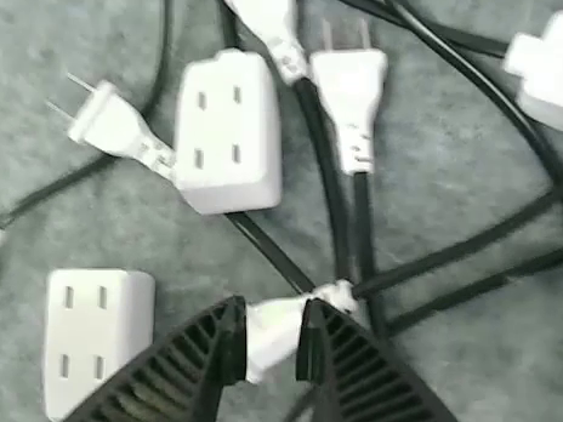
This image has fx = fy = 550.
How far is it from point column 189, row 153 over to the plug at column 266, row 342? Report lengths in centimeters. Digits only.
6.3
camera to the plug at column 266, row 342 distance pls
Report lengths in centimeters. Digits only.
16.5
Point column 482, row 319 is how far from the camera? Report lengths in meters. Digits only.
0.170
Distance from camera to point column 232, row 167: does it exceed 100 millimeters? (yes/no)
Yes.
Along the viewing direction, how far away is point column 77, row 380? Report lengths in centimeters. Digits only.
17.6
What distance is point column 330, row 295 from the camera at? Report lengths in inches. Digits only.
6.9
